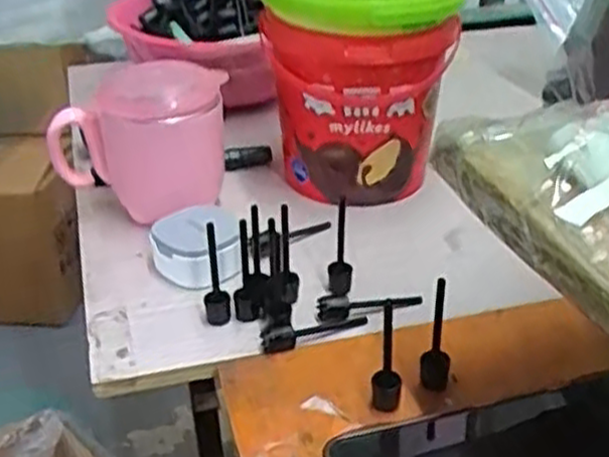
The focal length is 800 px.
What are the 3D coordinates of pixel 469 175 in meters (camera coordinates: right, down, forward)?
(0.069, -0.022, 0.334)

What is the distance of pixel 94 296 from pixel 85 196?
109 millimetres

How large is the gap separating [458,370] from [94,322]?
0.665 feet

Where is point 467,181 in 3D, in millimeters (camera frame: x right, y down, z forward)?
(68, -20, 334)

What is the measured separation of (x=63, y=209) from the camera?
1464 mm

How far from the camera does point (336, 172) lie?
0.56m

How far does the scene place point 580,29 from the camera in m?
0.51

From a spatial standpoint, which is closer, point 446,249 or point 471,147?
point 471,147

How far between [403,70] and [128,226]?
209 mm

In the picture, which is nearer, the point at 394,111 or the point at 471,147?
the point at 471,147

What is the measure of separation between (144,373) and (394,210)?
0.22m

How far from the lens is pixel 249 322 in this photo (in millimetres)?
450

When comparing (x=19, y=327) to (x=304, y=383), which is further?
(x=19, y=327)

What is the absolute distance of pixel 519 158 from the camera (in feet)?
1.05

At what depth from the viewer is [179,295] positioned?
48.1cm

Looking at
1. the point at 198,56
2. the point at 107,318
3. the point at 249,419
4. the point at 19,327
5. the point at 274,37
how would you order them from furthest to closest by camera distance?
the point at 19,327 → the point at 198,56 → the point at 274,37 → the point at 107,318 → the point at 249,419

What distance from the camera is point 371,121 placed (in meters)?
0.53

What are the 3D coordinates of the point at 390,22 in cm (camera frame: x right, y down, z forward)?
(5.2, -12.4, 48.7)

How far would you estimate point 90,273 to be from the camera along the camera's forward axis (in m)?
0.49

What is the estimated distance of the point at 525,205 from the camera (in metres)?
0.30

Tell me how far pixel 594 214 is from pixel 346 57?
0.813ft

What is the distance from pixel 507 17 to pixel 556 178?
788 millimetres

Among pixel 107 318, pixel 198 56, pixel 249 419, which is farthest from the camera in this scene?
pixel 198 56
